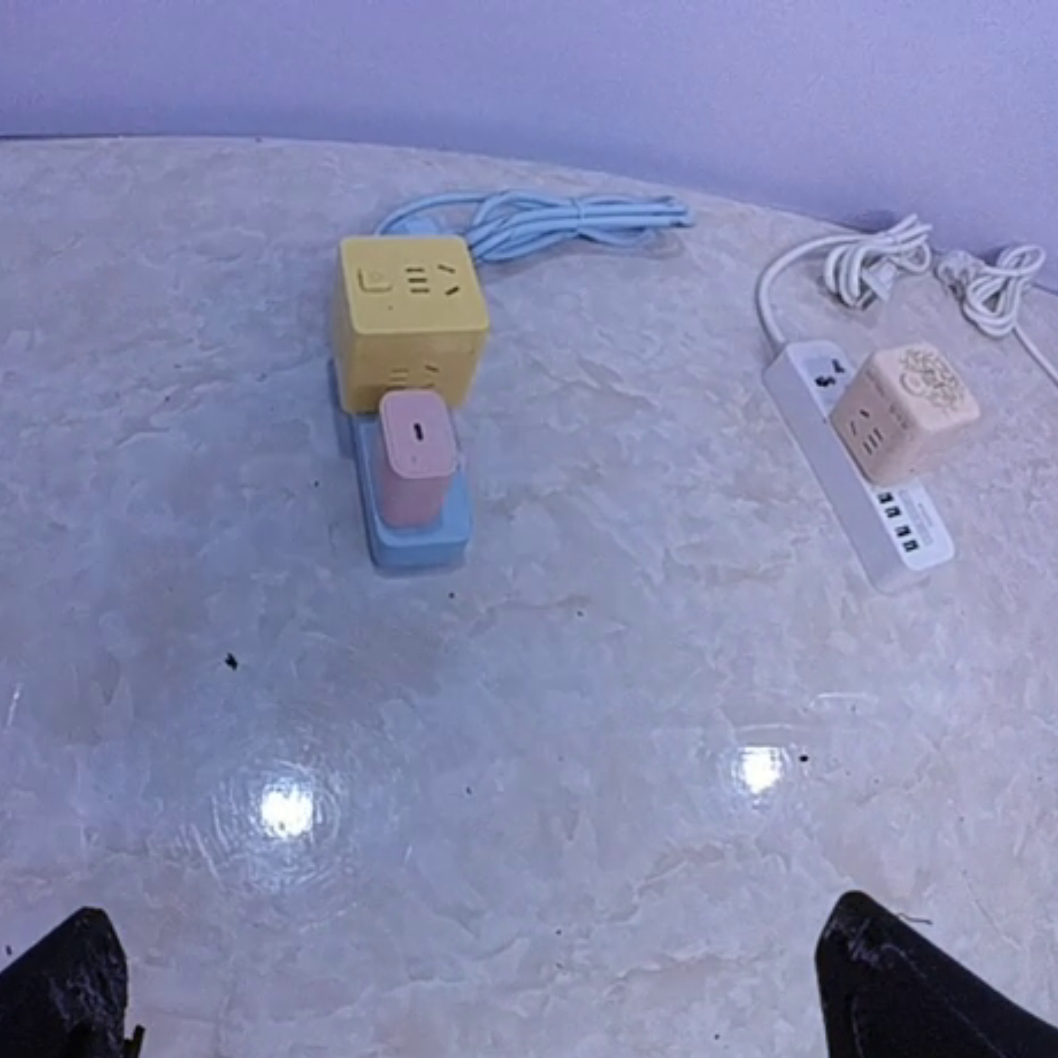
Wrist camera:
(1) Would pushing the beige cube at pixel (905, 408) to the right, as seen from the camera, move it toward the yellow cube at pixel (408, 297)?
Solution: No
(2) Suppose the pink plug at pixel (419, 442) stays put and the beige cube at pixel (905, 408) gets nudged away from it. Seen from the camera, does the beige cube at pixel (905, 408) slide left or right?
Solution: Right
